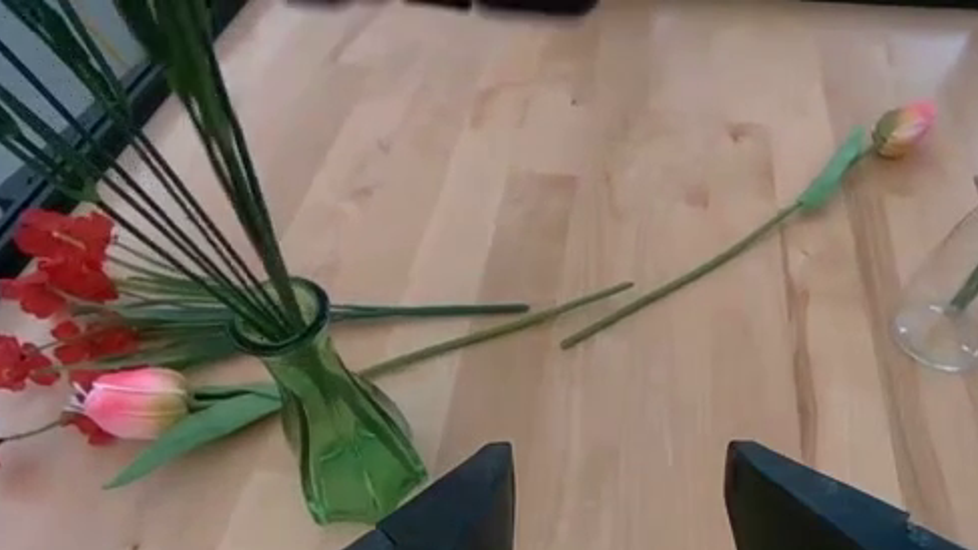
**Question:** Estimate how much forward motion is left before the fingertips draw level with the pink bud @ [135, 400].
**Answer:** 19.7 cm.

**Question:** At what distance from the camera does the bloom @ [5, 358] appear?
**Answer:** 34.8 cm.

**Question:** Report the distance the green vase lies ahead of the fingertips along the gripper's heading.
**Answer:** 17.6 cm.

